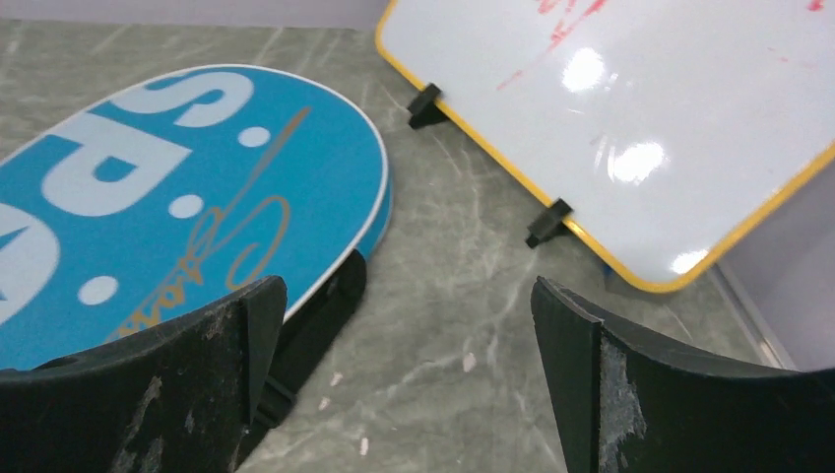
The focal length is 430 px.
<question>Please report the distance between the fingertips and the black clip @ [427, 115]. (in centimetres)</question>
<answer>25.8 cm.</answer>
